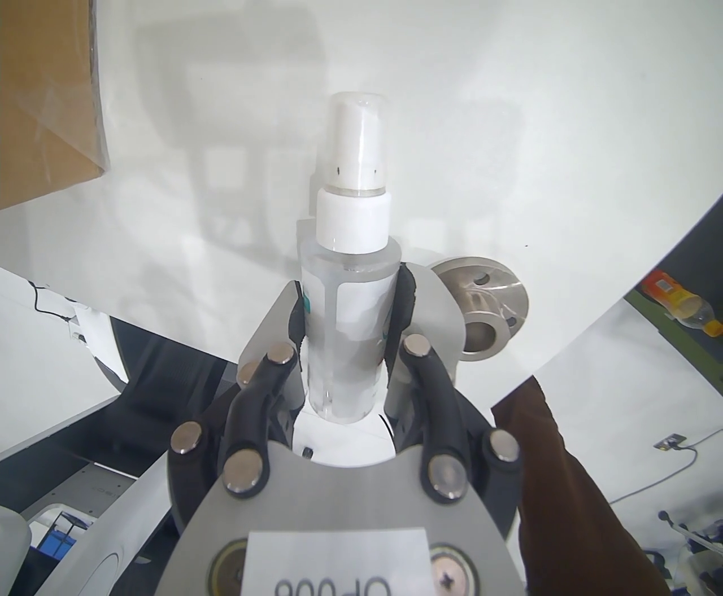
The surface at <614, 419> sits 1.061 m from the camera.
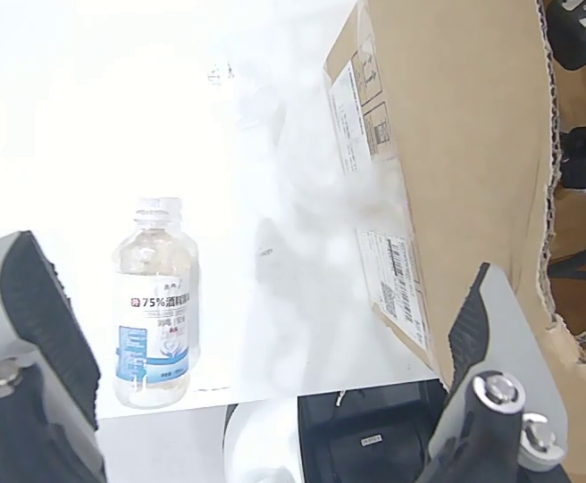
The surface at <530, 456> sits 0.080 m from the camera.
